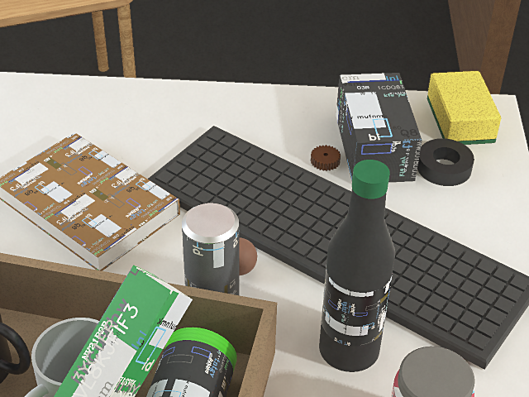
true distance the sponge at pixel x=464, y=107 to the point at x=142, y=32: 181.1 cm
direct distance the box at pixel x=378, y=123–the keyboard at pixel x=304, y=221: 15.2 cm
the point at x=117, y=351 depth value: 76.3 cm
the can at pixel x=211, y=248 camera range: 87.1 cm
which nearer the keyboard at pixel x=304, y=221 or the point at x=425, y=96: The keyboard at pixel x=304, y=221
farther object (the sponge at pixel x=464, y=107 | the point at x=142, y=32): The point at x=142, y=32
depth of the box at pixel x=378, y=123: 110.6 cm
